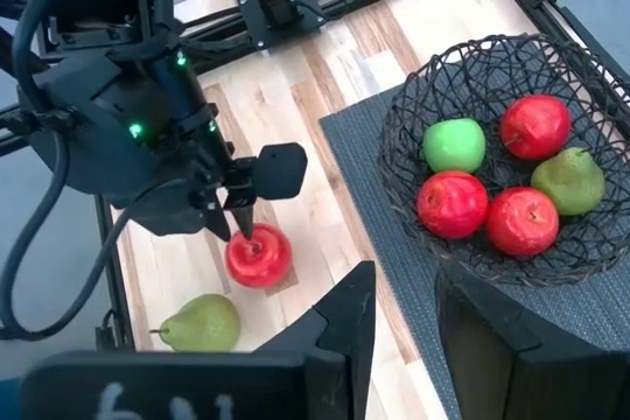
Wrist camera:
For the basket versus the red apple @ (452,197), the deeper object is the basket.
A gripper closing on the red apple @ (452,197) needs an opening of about 8.0 cm.
